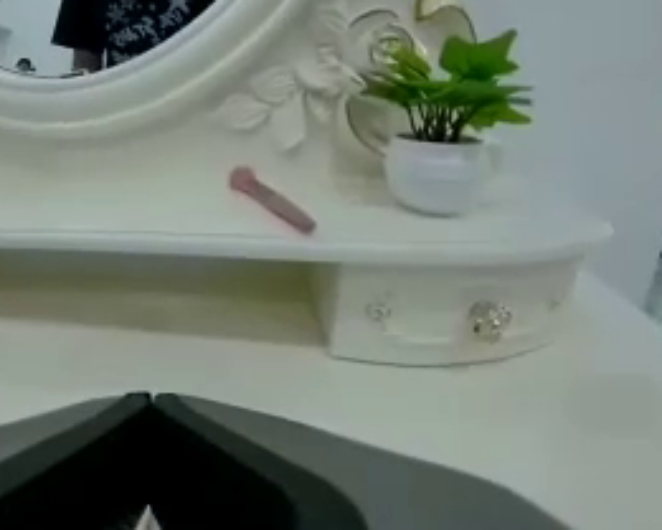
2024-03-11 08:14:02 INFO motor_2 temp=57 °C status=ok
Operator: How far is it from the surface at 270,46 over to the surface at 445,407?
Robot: 265 millimetres
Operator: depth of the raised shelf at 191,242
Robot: 199 millimetres
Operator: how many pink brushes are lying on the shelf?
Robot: just one
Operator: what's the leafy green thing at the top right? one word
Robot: plant
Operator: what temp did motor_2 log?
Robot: 57 °C
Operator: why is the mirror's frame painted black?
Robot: it's not black, it's white
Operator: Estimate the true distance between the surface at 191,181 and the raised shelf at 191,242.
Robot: 116 millimetres
